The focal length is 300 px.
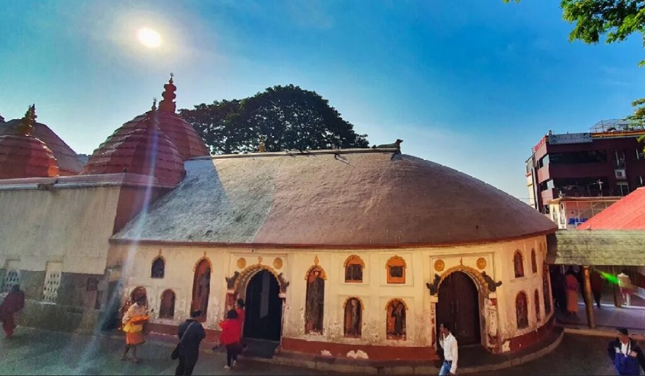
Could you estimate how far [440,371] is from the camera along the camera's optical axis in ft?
22.8

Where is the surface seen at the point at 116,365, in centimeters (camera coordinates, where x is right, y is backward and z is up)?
(-526, -775, -453)

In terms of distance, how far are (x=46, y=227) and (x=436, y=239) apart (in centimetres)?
1381

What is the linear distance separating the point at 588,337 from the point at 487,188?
551 cm

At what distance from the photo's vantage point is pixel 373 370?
24.3 ft

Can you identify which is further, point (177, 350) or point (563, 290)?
point (563, 290)

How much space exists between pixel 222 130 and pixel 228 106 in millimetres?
2815

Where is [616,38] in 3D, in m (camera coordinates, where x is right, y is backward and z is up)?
(8.88, -9.18, 4.52)

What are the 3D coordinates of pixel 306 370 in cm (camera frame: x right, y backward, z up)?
(-40, -765, -459)

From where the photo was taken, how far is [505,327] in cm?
826

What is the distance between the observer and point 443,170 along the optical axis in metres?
11.3

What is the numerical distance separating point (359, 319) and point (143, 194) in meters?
9.27

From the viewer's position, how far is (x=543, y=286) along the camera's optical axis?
396 inches

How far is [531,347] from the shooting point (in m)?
8.53

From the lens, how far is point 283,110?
101 feet

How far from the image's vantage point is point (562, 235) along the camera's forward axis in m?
11.1

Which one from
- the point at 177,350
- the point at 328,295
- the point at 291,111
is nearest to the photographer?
the point at 177,350

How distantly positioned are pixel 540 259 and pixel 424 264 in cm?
508

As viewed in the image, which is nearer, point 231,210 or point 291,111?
point 231,210

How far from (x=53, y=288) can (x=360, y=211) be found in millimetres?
11279

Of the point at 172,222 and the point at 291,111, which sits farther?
the point at 291,111

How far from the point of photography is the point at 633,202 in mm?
17188

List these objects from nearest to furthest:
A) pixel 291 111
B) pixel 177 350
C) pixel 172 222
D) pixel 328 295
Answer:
pixel 177 350 < pixel 328 295 < pixel 172 222 < pixel 291 111
